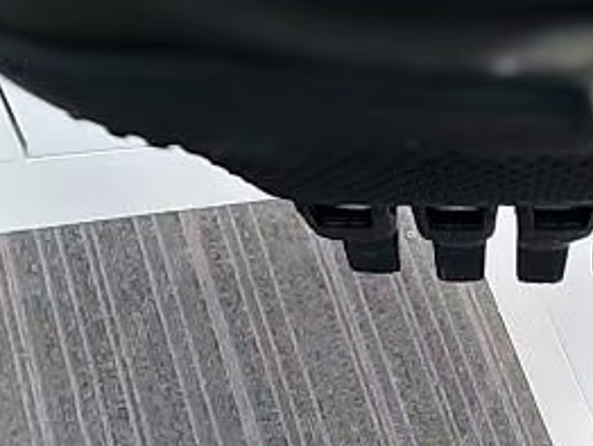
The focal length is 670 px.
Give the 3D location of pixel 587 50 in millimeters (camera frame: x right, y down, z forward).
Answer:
(21, -13, 51)

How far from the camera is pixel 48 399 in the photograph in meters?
0.63

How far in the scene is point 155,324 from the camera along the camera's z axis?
0.67 meters

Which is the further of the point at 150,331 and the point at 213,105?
the point at 150,331

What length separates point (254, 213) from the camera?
29.00 inches

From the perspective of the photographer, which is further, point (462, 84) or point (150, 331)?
point (150, 331)

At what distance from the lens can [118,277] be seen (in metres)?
0.69

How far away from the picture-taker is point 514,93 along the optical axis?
55 millimetres

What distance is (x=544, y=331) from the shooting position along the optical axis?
0.61m

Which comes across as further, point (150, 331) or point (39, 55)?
point (150, 331)

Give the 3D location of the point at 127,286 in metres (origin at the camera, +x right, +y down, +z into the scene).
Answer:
(-0.149, 0.062, 0.687)

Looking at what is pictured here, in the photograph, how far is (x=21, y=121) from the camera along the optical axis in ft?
2.00

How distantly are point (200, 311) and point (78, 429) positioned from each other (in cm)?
14.4

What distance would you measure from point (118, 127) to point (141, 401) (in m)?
0.59

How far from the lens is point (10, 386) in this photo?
2.078ft

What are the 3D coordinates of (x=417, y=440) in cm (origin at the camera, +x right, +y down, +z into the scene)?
(10.7, 20.1, 61.6)

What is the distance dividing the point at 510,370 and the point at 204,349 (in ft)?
0.98

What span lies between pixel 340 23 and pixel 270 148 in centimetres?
1.7

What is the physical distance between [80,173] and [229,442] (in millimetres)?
259

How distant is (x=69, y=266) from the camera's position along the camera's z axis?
2.277 ft

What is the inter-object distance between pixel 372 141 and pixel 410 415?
23.76 inches
